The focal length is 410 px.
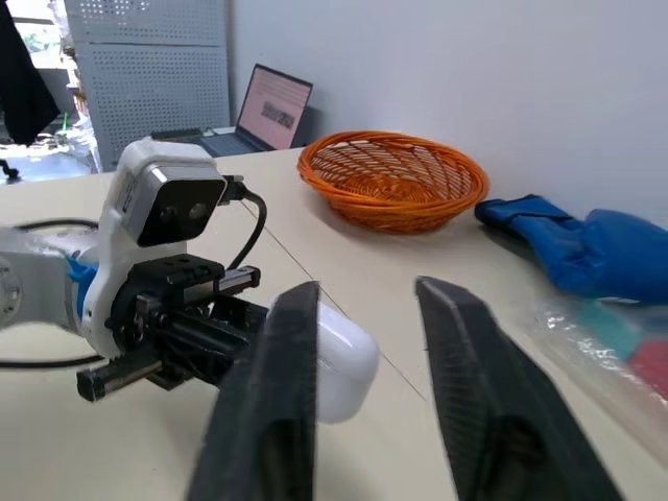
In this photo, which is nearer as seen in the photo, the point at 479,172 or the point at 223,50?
the point at 479,172

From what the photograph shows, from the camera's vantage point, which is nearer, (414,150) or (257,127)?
(414,150)

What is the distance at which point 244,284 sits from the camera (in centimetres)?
26.3

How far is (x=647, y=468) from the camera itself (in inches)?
13.04

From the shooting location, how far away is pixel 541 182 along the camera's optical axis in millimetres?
620

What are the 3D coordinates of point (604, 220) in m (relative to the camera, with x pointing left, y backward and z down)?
(-0.302, -0.450, -0.035)

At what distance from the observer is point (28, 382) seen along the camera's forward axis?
316mm

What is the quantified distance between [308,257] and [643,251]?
0.38 meters

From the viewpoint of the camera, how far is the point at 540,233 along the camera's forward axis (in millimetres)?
517

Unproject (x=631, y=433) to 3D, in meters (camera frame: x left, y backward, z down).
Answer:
(-0.265, -0.356, 0.163)

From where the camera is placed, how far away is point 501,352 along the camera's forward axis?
6.8 centimetres

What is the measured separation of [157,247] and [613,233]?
1.498 ft

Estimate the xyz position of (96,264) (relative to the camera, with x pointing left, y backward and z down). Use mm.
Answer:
(143, -238, 7)

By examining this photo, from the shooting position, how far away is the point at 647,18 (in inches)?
18.95

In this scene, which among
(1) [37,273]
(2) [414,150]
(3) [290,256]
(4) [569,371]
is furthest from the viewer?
(2) [414,150]

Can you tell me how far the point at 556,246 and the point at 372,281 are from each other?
0.23 metres

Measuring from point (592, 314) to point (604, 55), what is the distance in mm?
345

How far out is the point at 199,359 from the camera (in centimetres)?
19.0

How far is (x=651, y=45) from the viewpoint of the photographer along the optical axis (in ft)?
1.58

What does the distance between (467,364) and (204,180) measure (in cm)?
17.9

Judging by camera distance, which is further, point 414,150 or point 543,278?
point 414,150

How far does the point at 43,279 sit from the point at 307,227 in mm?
364

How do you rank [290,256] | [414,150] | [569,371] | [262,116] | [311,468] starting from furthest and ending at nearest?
[262,116], [414,150], [290,256], [569,371], [311,468]
